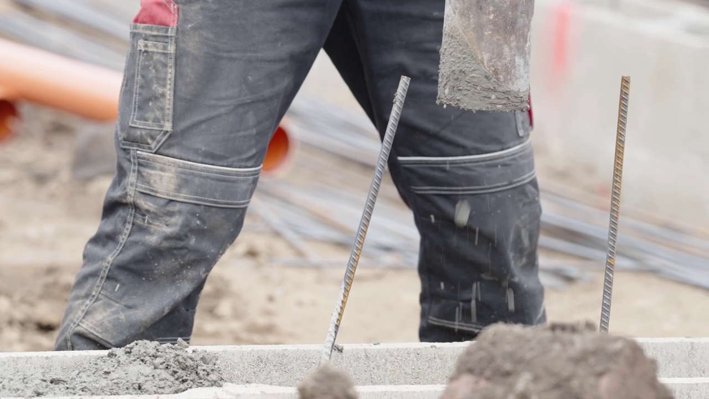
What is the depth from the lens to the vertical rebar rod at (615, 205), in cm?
699.8
